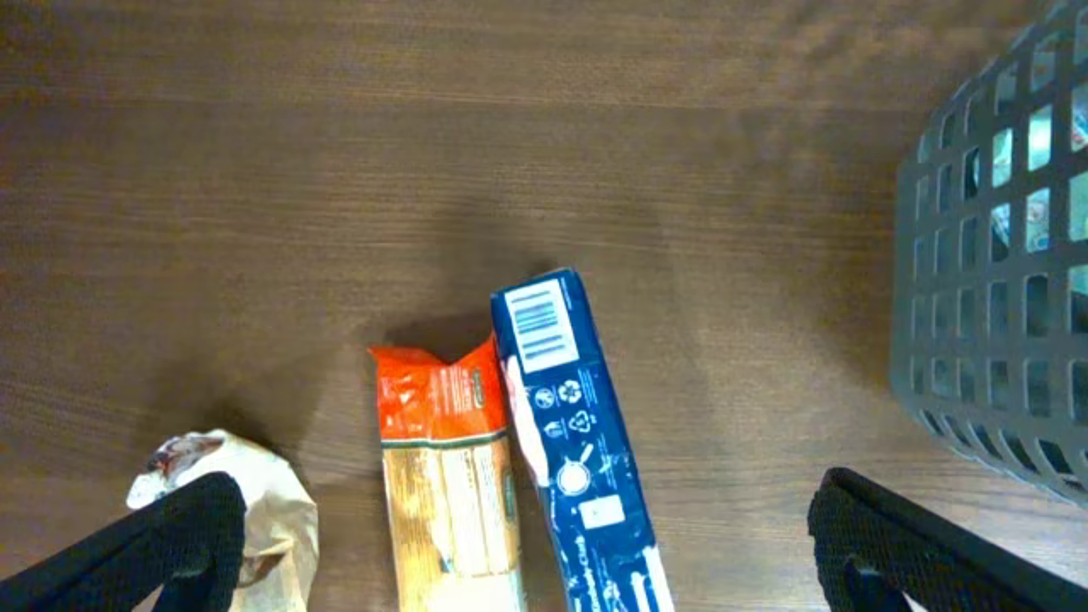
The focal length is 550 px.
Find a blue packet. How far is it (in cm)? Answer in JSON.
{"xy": [565, 405], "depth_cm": 29.8}
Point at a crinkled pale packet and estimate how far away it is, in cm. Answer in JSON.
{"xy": [194, 456], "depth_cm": 33.0}
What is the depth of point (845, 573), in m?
0.07
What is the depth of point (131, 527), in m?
0.07
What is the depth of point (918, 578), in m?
0.06
